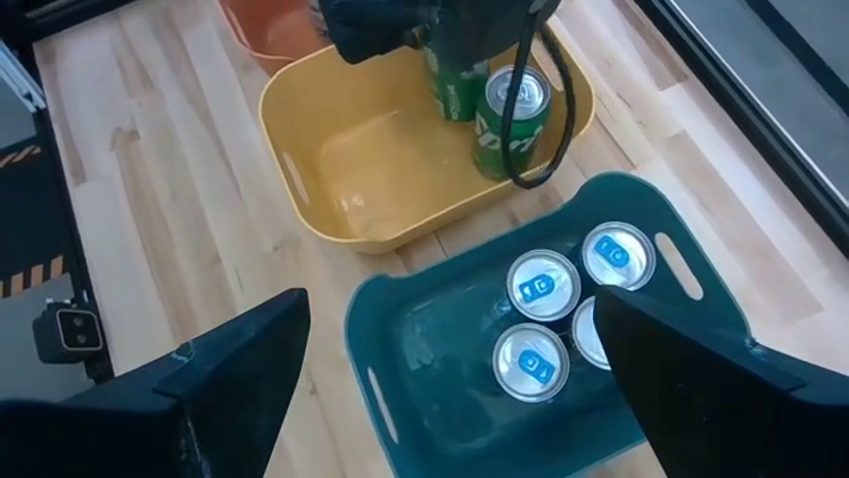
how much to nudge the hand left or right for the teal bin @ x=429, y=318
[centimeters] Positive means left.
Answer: +0.3
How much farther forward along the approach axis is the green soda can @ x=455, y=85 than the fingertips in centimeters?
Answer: 32.6
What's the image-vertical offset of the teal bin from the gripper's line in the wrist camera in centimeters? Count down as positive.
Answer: +17.5
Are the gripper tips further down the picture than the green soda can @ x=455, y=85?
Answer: yes
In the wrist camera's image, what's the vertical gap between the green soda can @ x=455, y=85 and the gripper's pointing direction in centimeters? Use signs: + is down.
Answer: -4.5
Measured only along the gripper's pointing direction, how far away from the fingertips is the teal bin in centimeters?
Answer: 28.3
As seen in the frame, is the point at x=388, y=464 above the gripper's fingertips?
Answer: no
